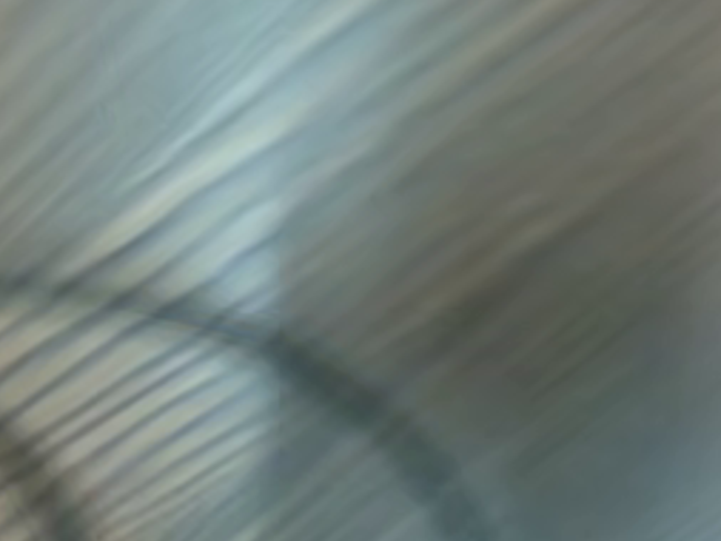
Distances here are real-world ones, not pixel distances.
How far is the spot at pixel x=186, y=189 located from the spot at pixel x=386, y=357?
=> I get 2.5 inches.
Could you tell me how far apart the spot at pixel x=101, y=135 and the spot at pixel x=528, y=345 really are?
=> Around 4.5 inches.
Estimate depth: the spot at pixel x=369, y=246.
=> Maybe 8.7 inches.
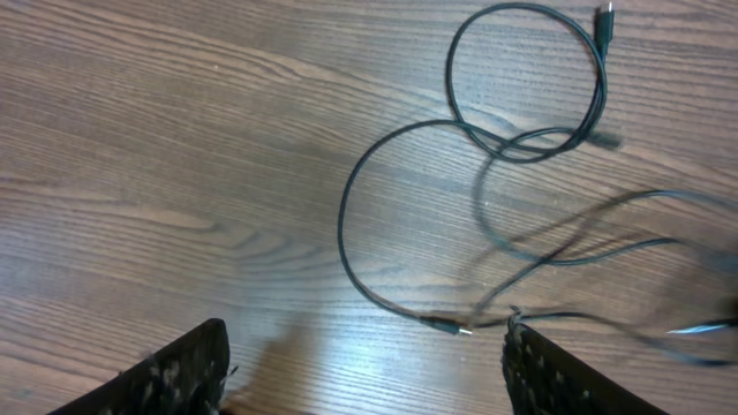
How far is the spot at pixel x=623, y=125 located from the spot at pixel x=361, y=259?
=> I get 10.7 inches.
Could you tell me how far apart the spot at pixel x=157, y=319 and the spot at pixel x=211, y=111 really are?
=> Around 8.6 inches.
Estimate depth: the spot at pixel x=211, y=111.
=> Maybe 13.3 inches.
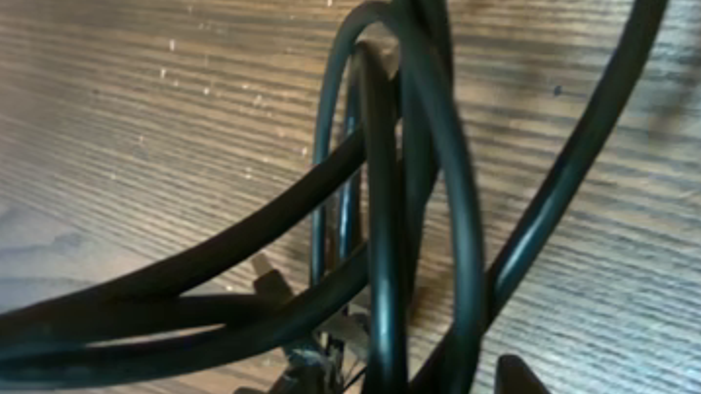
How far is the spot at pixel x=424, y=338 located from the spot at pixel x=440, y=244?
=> I get 1.1 inches.
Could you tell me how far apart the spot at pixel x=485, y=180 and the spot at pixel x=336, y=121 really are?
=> Around 1.7 inches.
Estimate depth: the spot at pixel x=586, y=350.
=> Maybe 5.8 inches.
